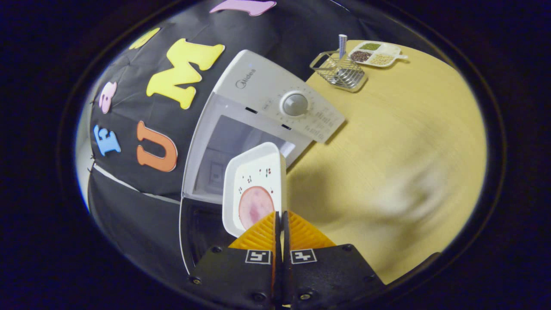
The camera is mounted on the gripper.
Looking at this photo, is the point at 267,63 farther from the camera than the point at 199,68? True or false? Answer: False
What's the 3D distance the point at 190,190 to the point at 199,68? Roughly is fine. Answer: About 538 mm.
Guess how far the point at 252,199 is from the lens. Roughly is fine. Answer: The camera is 200 mm from the point at 252,199.
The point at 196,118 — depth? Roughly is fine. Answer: Estimated at 506 mm.
